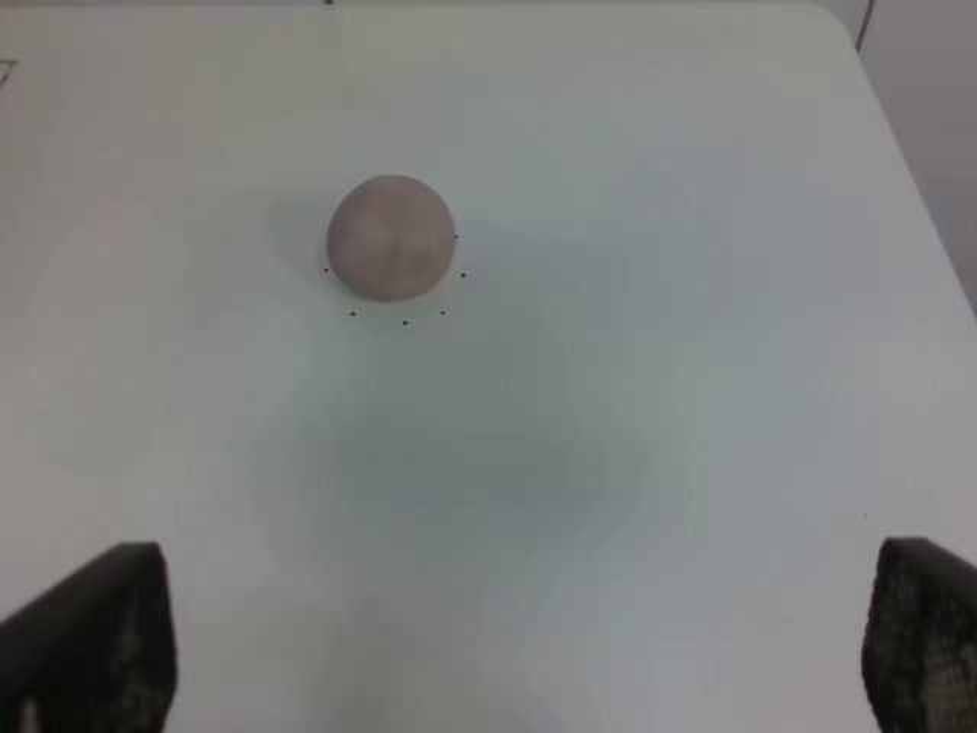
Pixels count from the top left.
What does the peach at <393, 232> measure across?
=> around 70 millimeters
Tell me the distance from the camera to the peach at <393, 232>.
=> around 489 millimeters
